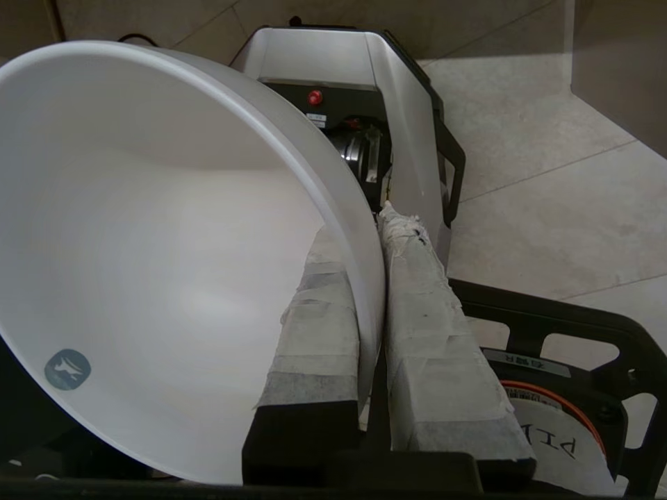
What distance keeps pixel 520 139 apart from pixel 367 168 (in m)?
0.380

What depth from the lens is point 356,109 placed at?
2.821 feet

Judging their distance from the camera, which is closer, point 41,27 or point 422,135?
point 422,135

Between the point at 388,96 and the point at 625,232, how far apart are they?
2.157 ft

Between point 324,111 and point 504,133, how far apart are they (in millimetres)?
431

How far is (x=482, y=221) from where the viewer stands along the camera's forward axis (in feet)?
3.654

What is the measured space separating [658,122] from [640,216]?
675 mm

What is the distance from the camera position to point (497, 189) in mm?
1071

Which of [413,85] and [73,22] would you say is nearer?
[413,85]

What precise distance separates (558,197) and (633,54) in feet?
1.842

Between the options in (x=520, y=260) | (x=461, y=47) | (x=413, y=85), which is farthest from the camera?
(x=520, y=260)

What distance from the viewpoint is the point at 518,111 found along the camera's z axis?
987 millimetres

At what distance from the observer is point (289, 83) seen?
859mm

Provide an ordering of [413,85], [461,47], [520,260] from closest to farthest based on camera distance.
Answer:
[413,85]
[461,47]
[520,260]

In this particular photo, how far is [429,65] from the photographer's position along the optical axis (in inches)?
39.40

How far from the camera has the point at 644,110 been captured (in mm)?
484

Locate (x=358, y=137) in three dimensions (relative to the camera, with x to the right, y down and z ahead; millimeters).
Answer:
(51, -224, 888)

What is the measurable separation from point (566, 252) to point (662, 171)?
260 millimetres

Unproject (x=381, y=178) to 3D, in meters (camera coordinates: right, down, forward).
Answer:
(0.099, -0.145, 0.911)

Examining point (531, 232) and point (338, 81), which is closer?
point (338, 81)

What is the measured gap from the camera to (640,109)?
500mm

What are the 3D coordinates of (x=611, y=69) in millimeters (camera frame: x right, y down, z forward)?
(386, -250, 615)

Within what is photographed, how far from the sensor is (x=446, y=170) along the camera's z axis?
36.07 inches
